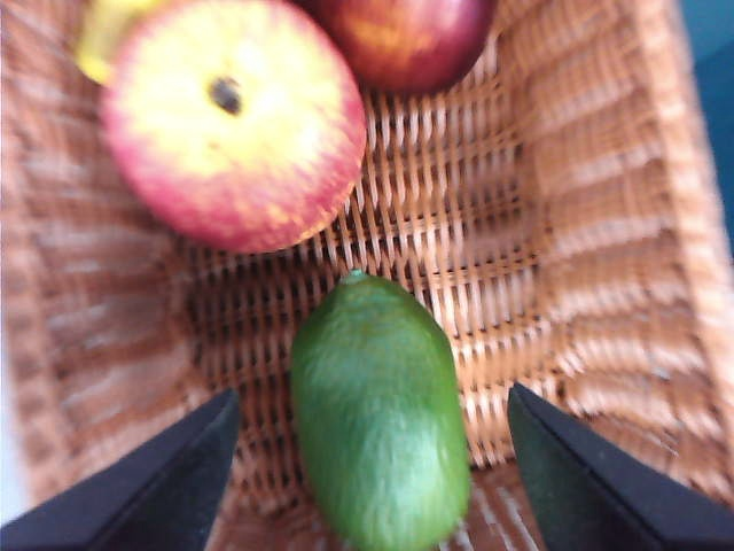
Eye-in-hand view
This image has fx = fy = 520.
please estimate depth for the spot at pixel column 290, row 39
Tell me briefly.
Estimated at 13.1cm.
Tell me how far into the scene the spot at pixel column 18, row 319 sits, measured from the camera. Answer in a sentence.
The camera is 13.8cm from the spot at pixel column 18, row 319.
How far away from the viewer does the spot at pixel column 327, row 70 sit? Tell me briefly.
About 13.5cm.
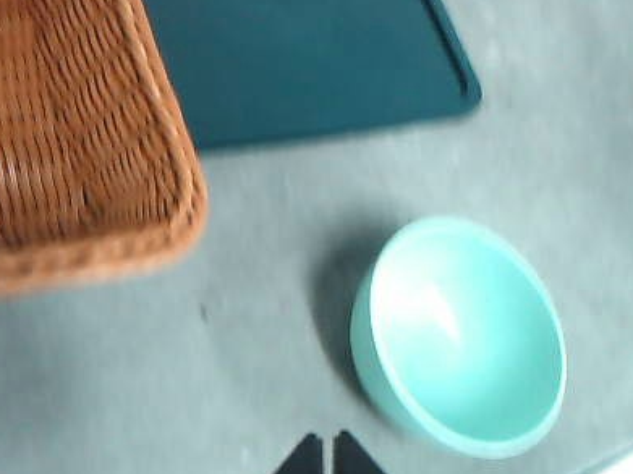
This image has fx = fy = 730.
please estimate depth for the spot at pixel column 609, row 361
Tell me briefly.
Estimated at 47.9cm.
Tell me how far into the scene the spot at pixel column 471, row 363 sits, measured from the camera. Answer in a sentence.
The camera is 41.8cm from the spot at pixel column 471, row 363.
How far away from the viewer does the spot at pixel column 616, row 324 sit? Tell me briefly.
About 49.7cm.
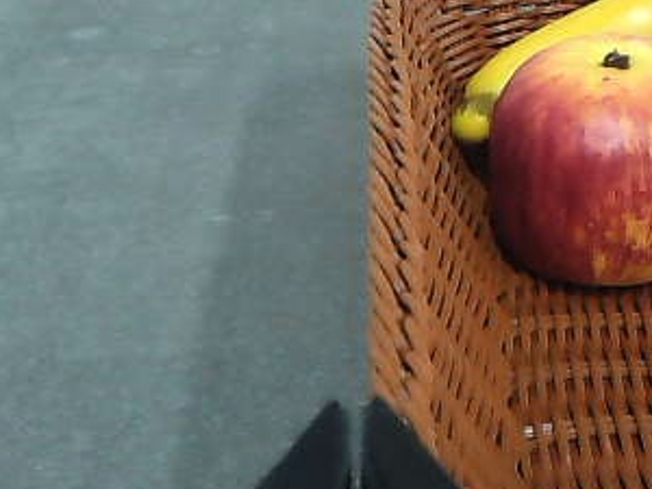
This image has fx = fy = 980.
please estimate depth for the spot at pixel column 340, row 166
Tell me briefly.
Estimated at 39.4cm.
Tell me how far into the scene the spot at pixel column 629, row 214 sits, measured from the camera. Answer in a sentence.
The camera is 27.2cm from the spot at pixel column 629, row 214.
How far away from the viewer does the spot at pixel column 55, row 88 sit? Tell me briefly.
About 47.5cm.
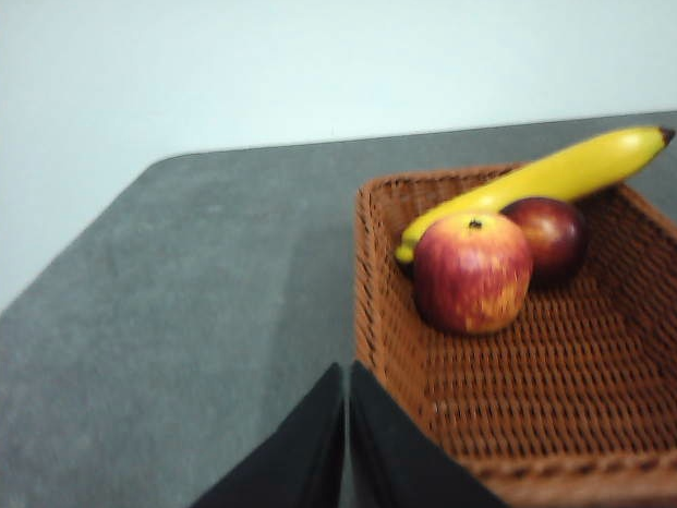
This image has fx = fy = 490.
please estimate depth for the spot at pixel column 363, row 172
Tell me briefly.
Estimated at 59.8cm.
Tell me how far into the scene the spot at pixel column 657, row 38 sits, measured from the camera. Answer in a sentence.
The camera is 64.9cm from the spot at pixel column 657, row 38.
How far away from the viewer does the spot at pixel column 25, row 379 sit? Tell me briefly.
About 32.7cm.
